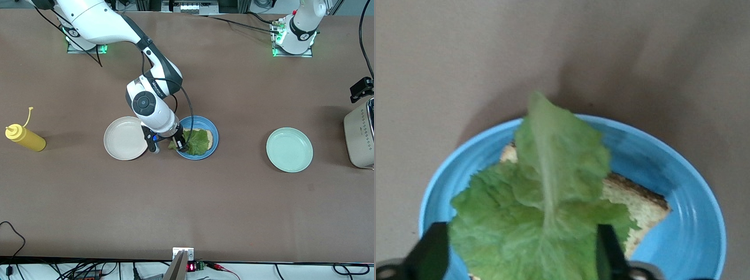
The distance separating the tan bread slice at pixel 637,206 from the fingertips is 8.8 centimeters.
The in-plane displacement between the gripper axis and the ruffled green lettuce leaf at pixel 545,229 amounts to 1.0 centimeters right and 0.5 centimeters up.
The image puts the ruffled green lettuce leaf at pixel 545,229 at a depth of 16.3 centimeters.
